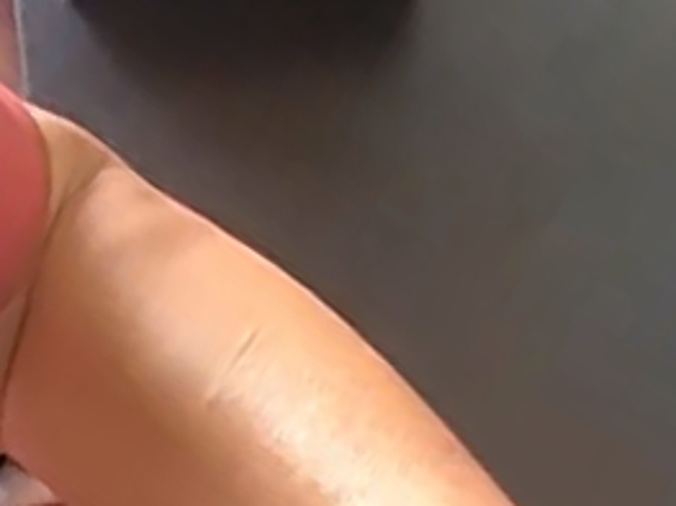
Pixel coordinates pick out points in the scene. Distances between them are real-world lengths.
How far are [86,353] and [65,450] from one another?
0.087 feet

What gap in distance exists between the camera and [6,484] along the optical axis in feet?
2.398

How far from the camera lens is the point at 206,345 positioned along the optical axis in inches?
12.19

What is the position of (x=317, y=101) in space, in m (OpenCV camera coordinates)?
(-0.007, -0.053, 0.538)

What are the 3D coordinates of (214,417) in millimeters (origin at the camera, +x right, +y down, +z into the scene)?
(-24, 32, 300)

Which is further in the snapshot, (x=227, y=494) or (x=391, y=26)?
(x=391, y=26)

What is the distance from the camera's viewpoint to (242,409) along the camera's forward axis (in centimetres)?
29.7

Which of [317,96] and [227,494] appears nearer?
[227,494]

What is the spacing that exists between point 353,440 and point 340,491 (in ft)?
0.037

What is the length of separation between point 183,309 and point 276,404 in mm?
35

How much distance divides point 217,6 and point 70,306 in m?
0.223

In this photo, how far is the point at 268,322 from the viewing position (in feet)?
1.040

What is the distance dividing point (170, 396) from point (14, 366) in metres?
0.059

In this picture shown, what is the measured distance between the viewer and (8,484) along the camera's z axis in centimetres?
73.1

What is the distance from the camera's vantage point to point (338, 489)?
0.906 ft

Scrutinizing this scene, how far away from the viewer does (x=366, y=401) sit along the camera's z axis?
29.4 centimetres

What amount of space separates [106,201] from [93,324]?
0.108 ft

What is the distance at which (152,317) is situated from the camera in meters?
0.318

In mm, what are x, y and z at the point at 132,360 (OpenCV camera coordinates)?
(-43, 22, 316)

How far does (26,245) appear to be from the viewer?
1.086 feet
